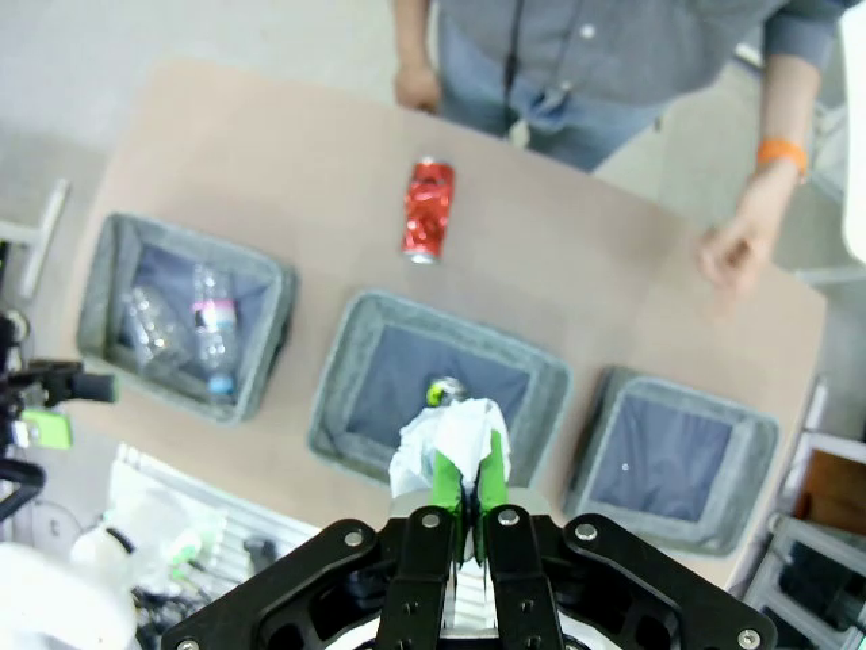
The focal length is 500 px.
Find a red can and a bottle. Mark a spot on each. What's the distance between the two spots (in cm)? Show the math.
Red can: pixel (430, 186), depth ≈ 61.1 cm
Bottle: pixel (211, 285), depth ≈ 60.6 cm
Gap in the image plane ≈ 31.1 cm
Depth gap = 61.1 − 60.6 = 0.5 cm
Straight-line distance = √(gap in the image plane² + depth gap²) = √(31.1² + 0.5²) = 31.1 cm
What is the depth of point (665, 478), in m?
0.658
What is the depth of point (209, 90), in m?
0.646
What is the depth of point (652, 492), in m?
0.659
